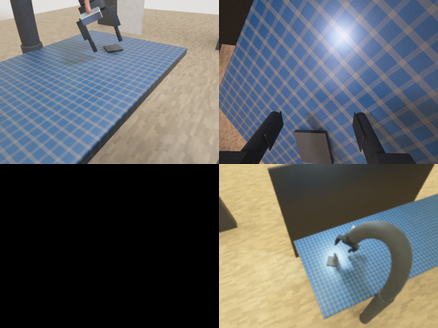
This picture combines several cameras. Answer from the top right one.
| finger alignment to the tile at column 314, row 147 | 1 cm to the left and 9 cm down |
| forward distance from the gripper tips along the gripper's pointing direction to the tile at column 314, row 147 | 3 cm |
